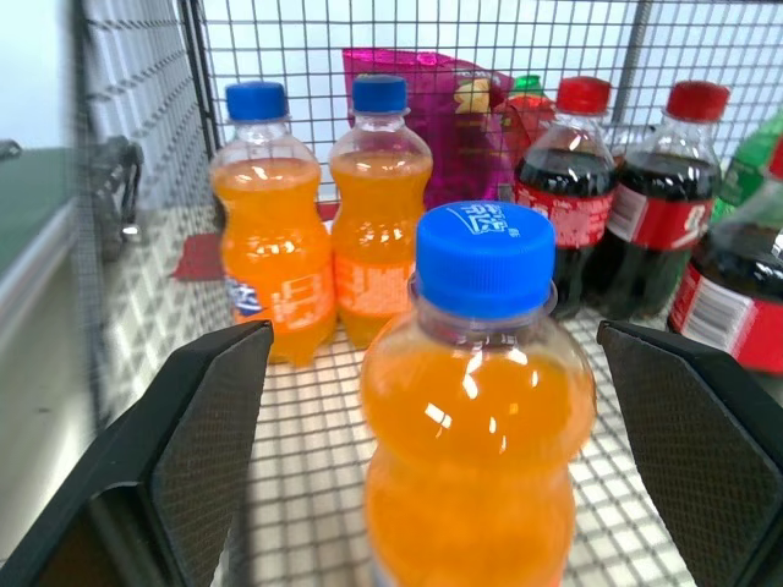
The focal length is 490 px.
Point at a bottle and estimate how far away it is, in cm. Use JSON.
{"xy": [478, 415], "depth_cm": 10.2}
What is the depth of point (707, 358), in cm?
7.4
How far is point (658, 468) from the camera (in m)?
0.081
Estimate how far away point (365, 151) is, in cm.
26.4
